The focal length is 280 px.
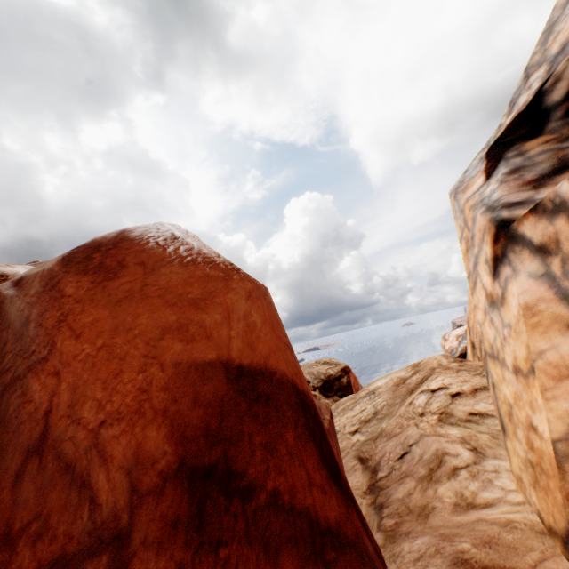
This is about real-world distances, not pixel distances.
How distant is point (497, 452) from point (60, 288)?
1026 centimetres

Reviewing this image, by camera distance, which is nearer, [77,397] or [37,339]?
[77,397]

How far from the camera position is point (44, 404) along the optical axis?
169 cm

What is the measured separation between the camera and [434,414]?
11.4 meters

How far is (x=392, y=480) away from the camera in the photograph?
30.3 ft

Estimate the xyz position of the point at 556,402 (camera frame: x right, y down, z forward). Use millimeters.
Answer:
(4136, 1794, 4332)

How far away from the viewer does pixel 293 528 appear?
1.24m

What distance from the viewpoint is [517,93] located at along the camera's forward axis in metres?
9.84

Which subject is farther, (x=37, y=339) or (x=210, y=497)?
(x=37, y=339)

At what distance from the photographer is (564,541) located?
14.9 ft

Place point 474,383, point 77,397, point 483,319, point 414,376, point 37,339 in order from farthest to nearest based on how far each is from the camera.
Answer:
point 414,376 > point 474,383 > point 483,319 > point 37,339 > point 77,397

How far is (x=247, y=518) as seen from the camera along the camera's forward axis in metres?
1.19

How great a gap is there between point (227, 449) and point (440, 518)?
25.6 ft

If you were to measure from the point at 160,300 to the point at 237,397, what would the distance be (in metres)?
0.84

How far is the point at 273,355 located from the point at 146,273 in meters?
1.11

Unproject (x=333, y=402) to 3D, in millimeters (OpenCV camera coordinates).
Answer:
(4366, 10423, 25172)

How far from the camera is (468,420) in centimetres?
1031

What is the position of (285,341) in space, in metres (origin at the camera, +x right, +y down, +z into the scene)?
(0.01, 0.41, 2.01)

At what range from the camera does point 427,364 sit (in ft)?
50.5

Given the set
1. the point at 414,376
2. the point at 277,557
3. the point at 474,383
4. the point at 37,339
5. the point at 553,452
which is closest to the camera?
the point at 277,557

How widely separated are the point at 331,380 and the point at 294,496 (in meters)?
27.7

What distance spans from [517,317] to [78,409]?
6.94m

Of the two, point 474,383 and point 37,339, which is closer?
point 37,339
